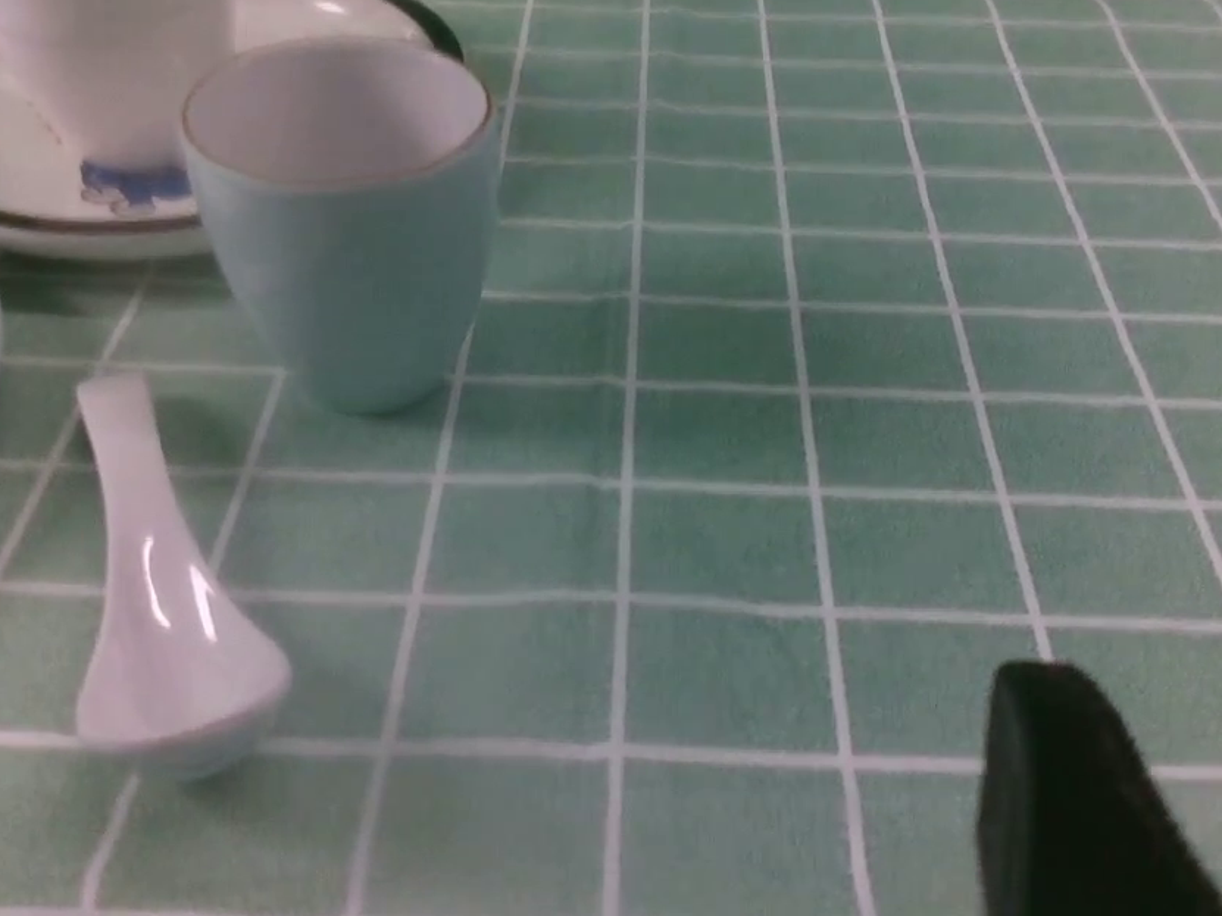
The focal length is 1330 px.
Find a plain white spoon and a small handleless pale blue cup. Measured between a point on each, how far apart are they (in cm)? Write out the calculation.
Plain white spoon: at (188, 671), depth ≈ 27.3 cm
Small handleless pale blue cup: at (338, 127), depth ≈ 34.9 cm
Difference across the image ≈ 12.8 cm
Depth difference = 34.9 - 27.3 = 7.6 cm
Straight-line distance = sqrt(difference across the image^2 + depth difference^2) = sqrt(12.8^2 + 7.6^2) = 14.9 cm
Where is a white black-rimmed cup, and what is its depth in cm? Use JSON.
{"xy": [130, 38], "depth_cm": 38.6}
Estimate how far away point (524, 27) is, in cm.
53.1
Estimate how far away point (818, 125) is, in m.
0.482
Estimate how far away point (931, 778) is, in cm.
27.8
